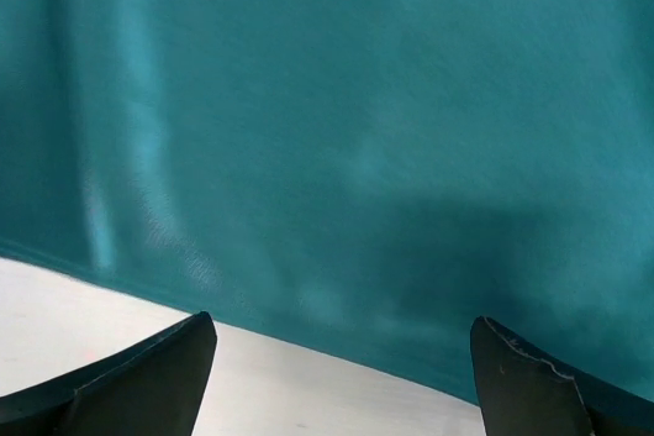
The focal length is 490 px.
Q: How far do the fingertips need to slide left or right to match up with the cloth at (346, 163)?
A: 1 millimetre right.
